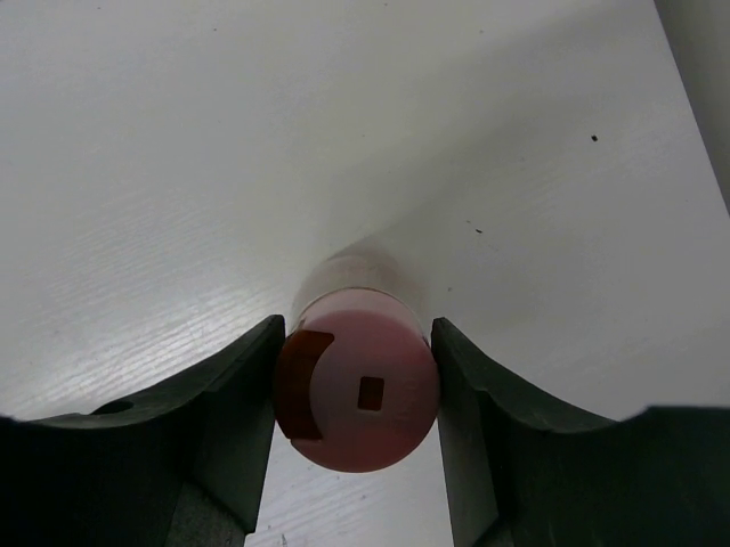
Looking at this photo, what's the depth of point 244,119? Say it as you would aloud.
Two hundred thirteen millimetres.
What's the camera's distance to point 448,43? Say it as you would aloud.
Two hundred seventeen millimetres.
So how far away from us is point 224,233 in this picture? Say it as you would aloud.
Two hundred seventeen millimetres.
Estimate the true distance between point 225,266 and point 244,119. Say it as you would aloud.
Seventy-one millimetres.
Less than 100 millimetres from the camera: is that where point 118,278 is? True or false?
False.
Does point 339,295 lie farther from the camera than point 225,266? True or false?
False.
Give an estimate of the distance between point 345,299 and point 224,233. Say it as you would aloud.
One hundred fifteen millimetres.
